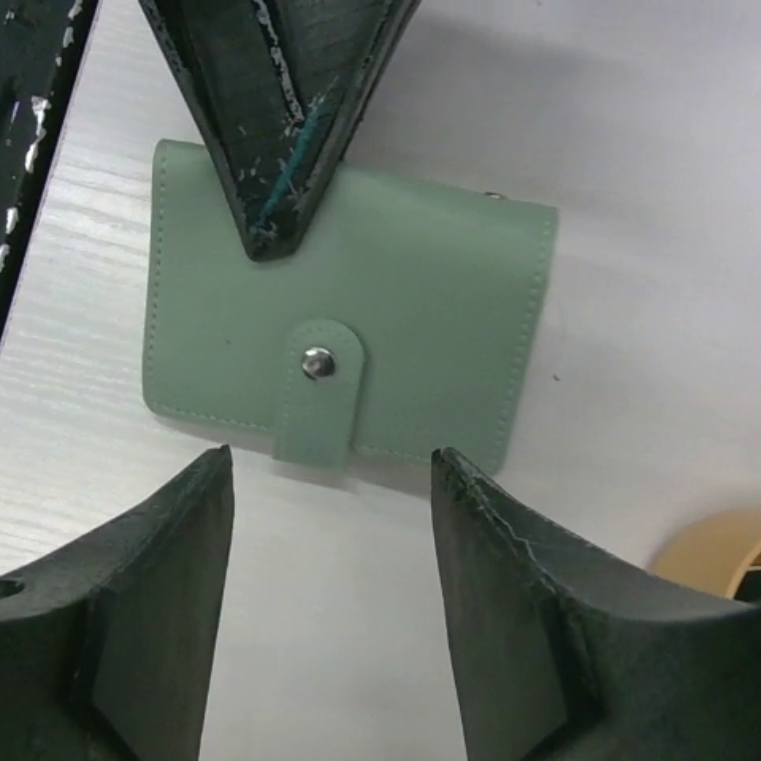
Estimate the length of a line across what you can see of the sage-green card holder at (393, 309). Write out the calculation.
True size ≈ 10.2 cm
Edges: (147, 290), (530, 344)
Size in the image = sqrt((530 - 147)^2 + (344 - 290)^2) = 387 px
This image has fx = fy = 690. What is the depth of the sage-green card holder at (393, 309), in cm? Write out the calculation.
Depth = focal length * true size / size in the image = 690 * 10.2 / 387 = 18.2 cm
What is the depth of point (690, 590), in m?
0.07
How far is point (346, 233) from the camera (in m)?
0.17
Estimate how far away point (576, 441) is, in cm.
22.5
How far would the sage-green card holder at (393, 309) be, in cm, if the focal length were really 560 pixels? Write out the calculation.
Depth = focal length * true size / size in the image = 560 * 10.2 / 387 = 14.8 cm
